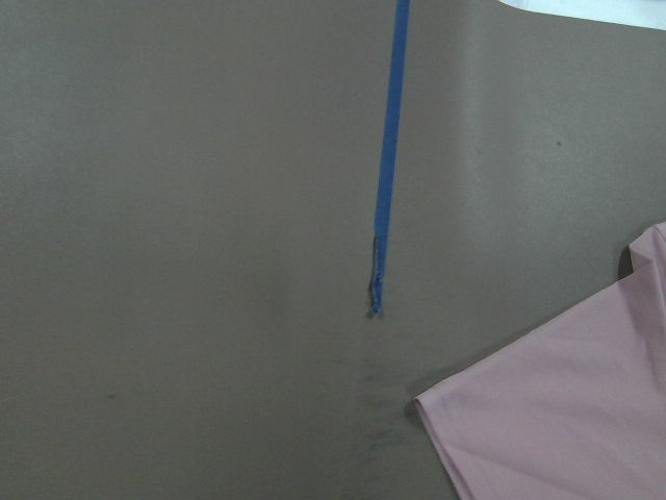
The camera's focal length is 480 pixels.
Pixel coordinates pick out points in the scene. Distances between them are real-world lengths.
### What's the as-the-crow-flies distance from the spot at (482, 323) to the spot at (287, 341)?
Just about 12.2 centimetres.

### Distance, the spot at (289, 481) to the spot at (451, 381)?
10.9 centimetres

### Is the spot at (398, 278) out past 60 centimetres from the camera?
no

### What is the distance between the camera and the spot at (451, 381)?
Approximately 29.0 centimetres.

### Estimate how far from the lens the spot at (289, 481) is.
Close to 27.1 centimetres.

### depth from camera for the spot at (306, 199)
Close to 32.3 centimetres.

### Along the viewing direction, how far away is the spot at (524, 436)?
Close to 28.4 centimetres.

